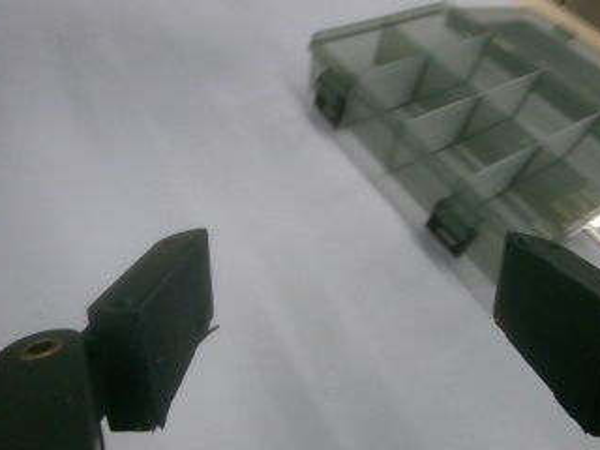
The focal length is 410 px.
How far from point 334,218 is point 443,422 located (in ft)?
0.384

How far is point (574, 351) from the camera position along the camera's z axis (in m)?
0.070

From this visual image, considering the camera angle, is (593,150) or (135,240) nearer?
(135,240)

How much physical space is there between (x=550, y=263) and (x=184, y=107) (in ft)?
0.834

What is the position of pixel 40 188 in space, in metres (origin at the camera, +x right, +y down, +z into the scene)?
(-0.144, -0.020, 0.230)

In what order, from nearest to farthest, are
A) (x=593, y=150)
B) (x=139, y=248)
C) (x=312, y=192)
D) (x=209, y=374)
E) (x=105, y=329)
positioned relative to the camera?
1. (x=105, y=329)
2. (x=209, y=374)
3. (x=139, y=248)
4. (x=312, y=192)
5. (x=593, y=150)

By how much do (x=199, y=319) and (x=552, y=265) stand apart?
7.2 centimetres

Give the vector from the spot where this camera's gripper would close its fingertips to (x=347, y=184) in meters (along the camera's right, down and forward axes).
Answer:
(0.016, -0.031, 0.140)

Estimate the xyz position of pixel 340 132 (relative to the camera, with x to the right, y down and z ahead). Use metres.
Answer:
(0.028, -0.063, 0.278)

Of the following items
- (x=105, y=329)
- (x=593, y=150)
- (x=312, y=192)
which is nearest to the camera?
(x=105, y=329)

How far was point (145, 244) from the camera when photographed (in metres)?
0.216

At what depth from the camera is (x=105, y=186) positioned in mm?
235

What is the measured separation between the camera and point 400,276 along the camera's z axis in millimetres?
217

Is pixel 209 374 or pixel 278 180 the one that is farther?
pixel 278 180

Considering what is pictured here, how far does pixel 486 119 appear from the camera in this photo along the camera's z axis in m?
0.254

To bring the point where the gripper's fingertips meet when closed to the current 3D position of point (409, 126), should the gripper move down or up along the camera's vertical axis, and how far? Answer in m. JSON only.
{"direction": "up", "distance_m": 0.063}

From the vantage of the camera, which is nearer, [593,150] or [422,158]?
[422,158]

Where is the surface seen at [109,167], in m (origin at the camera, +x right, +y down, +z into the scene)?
(-0.112, -0.034, 0.243)

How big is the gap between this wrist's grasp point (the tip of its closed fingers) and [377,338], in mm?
101

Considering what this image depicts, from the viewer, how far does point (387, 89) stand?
0.897ft

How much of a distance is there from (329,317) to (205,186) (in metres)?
0.106

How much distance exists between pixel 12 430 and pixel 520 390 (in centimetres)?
20.3

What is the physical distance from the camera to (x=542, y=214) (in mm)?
248

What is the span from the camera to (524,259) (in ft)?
0.273

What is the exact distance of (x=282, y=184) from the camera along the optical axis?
0.811 ft

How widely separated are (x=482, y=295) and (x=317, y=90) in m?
0.165

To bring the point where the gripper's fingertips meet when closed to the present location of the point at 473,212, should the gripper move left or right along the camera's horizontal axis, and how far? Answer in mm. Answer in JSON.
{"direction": "right", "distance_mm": 74}
